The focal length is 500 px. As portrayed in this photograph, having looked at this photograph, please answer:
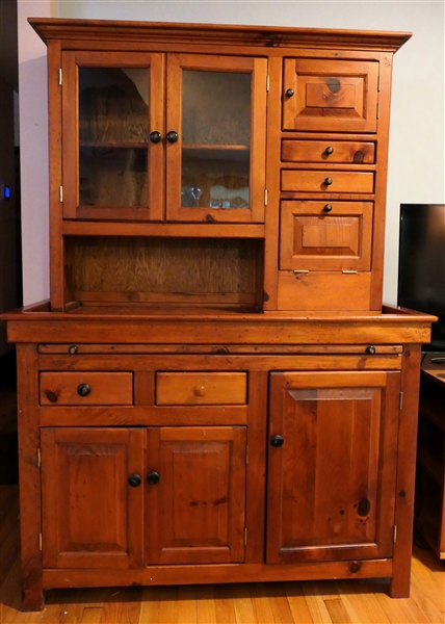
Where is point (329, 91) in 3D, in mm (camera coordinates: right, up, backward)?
(340, 705, -1598)

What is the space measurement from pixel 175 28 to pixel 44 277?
3.39 ft

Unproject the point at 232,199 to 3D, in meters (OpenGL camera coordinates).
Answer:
(0.03, 0.37, -1.63)

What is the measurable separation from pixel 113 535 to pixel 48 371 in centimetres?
56

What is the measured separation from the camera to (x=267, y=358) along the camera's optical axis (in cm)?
156

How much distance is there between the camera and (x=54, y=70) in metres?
1.55

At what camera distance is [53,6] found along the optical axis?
1918 mm

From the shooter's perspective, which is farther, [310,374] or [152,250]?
[152,250]

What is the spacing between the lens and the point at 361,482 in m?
1.62

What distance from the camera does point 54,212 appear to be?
5.21 feet

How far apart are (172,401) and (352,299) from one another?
680 millimetres

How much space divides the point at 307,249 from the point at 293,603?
116 centimetres

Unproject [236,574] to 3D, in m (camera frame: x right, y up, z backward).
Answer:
(0.05, -0.85, -1.62)

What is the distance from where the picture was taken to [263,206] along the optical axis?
1612mm

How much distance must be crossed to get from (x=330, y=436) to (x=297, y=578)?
49 cm

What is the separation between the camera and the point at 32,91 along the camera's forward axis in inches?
75.7

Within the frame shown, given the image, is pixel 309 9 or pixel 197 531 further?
pixel 309 9

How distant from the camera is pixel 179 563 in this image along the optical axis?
63.1 inches

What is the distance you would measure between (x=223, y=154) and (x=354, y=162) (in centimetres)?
43

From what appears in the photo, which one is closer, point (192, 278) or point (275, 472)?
point (275, 472)

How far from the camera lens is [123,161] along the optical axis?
1630 millimetres
